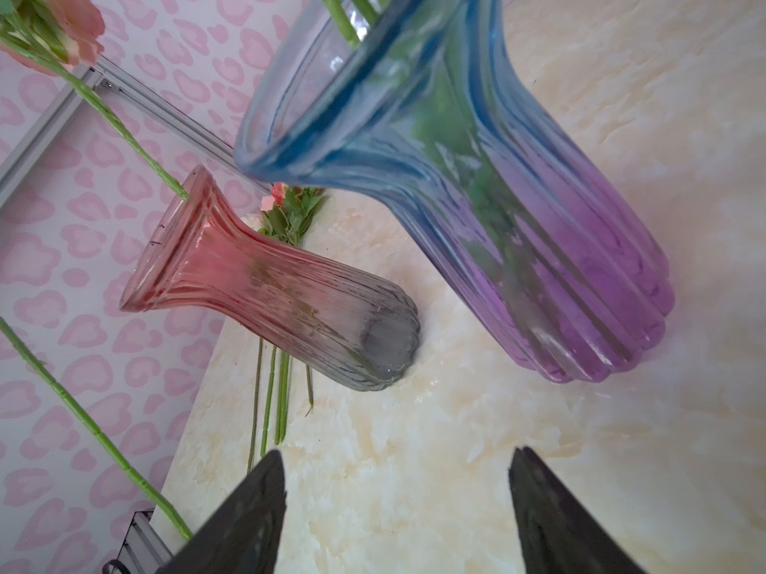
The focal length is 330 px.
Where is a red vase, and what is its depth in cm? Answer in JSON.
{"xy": [262, 283], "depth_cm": 23.1}
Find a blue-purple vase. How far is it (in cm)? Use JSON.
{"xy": [516, 211], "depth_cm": 11.8}
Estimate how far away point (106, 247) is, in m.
0.663
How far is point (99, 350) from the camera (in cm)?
63.1
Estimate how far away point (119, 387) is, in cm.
64.4
